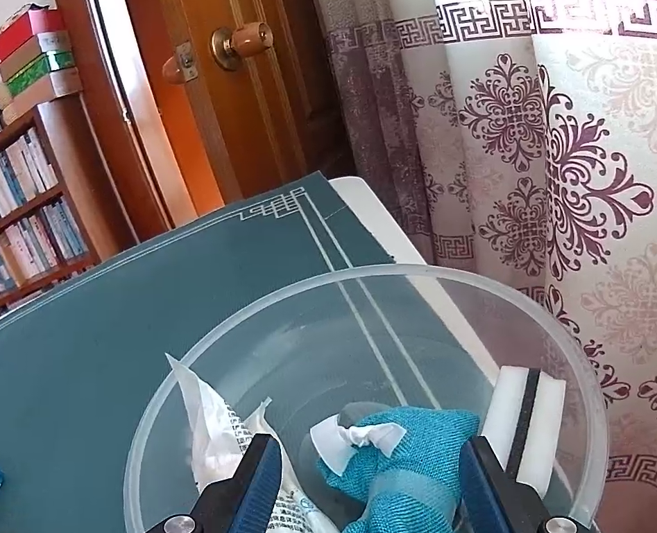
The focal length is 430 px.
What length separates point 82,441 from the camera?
0.252 meters

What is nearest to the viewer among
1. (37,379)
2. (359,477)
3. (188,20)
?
(359,477)

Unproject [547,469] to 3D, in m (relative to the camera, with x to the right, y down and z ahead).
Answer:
(0.070, 0.063, 0.112)

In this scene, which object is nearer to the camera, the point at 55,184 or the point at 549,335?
the point at 549,335

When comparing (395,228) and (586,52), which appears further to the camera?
(395,228)

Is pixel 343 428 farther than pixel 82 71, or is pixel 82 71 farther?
pixel 82 71

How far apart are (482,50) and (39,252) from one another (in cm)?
145.9

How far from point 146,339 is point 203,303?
59mm

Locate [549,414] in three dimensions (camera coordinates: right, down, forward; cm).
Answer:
(7.8, 5.1, 12.9)

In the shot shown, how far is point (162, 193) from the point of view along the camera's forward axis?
1.405 m

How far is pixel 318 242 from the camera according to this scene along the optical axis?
0.394 meters

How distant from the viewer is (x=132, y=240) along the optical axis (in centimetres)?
138.6

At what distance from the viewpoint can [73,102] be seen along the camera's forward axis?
1.132 metres

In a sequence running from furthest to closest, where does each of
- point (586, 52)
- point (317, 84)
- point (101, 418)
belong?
point (317, 84), point (101, 418), point (586, 52)

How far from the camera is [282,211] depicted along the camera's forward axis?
486 mm

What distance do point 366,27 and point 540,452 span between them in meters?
0.781

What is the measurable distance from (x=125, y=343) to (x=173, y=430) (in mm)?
167

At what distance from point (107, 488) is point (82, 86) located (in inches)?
54.26

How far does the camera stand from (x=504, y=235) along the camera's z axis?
0.529 m

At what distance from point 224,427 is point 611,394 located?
0.284m

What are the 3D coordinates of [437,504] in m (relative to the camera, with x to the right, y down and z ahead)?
(0.036, 0.078, 0.122)

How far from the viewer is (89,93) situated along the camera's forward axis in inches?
45.98

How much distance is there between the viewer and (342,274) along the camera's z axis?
0.267 meters
